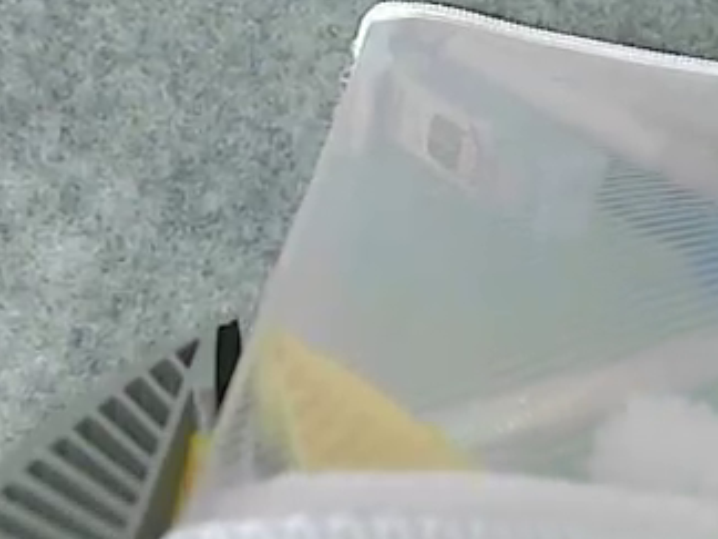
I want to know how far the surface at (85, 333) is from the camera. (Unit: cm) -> 23.8 centimeters
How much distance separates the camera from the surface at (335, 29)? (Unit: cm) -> 23.2 centimeters
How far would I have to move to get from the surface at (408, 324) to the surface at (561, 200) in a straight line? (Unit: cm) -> 3.7 centimeters
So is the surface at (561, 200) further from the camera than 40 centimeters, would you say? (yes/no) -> no
